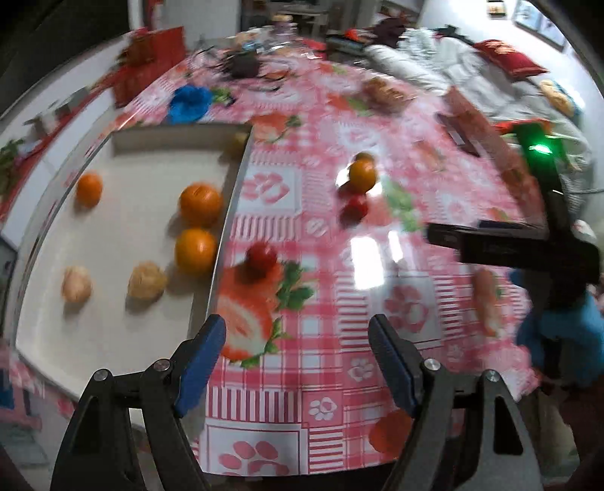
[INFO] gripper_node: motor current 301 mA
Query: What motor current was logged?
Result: 301 mA
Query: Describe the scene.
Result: A table with a pink, red and white patterned cloth holds a shallow white tray containing orange fruits and tan, roundish items. More round red and orange produce sits on the cloth, with clutter at the far end. Black gripper fingers are at the bottom, and a gloved hand with a black device showing a green light is on the right.
Query: what is distance between the spot at (464, 176) and the bench at pixel (378, 287)
Measure in m. Digits only.
Result: 0.296
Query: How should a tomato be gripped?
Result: Close the fingers gently around its sides so it isn't squashed.
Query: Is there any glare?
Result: Yes, bright light reflects off the shiny tablecloth near the middle.
Query: How much distance separates the camera from the shallow white tray at pixel (124, 324) (m)? Digits only.
Result: 0.139
Query: depth of the bench at pixel (378, 287)
Measure in m. Digits only.
Result: 0.187
Query: Give me the depth of the red tomato at pixel (260, 256). Measure in m. Digits only.
Result: 0.168
